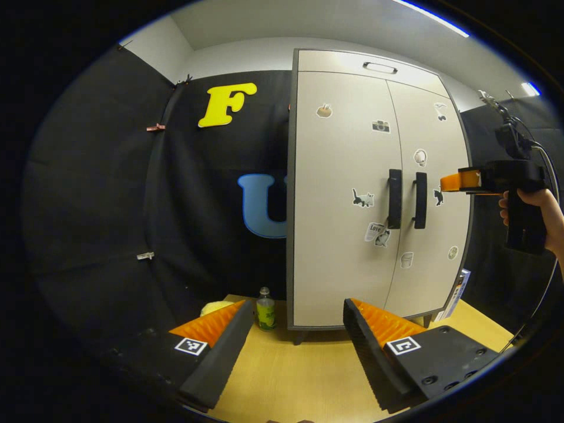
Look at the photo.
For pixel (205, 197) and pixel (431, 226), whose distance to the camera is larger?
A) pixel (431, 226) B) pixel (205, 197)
B
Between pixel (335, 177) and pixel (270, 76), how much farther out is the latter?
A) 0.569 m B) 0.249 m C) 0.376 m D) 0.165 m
C
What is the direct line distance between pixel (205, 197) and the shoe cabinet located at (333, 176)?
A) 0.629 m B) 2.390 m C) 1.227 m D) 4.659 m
A
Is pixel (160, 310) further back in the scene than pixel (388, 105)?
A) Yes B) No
A
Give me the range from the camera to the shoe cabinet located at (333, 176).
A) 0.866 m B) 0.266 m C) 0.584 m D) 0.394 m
D
